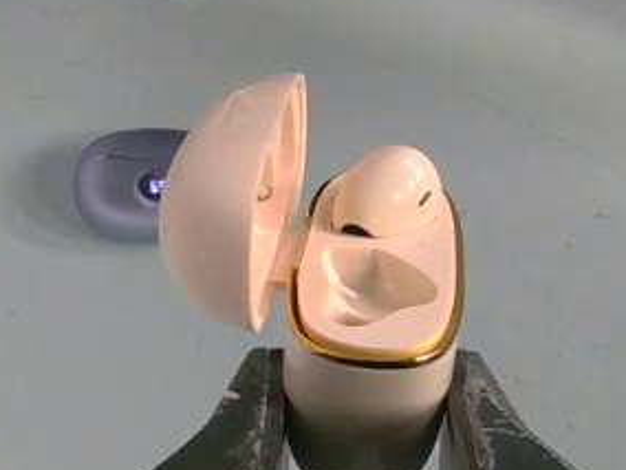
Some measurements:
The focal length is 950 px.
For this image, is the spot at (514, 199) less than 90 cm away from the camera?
Yep.
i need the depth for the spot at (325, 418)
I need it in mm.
117
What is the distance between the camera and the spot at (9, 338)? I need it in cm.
37.1
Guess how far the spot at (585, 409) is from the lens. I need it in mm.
393
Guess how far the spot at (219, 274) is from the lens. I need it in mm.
117
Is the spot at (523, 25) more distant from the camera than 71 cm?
Nope.
